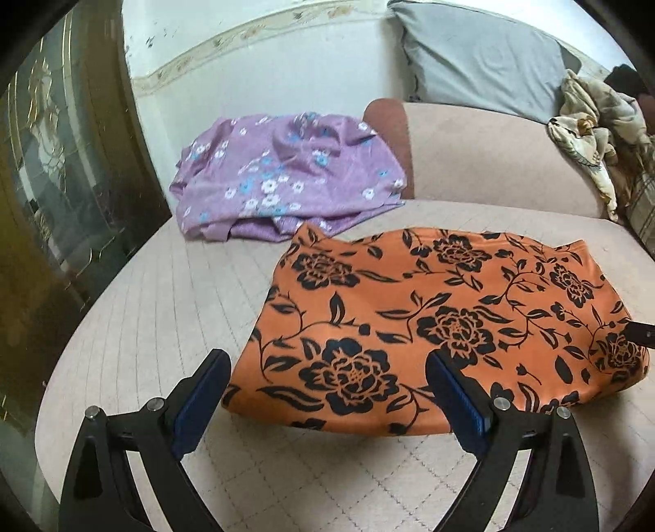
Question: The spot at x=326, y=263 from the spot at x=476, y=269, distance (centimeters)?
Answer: 18.4 centimetres.

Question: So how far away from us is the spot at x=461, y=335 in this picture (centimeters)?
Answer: 19.7 centimetres.

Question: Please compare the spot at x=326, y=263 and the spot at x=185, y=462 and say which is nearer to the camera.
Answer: The spot at x=185, y=462.

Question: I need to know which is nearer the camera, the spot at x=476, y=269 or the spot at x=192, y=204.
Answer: The spot at x=476, y=269.

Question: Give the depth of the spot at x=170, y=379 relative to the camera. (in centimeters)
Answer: 21.9 centimetres.

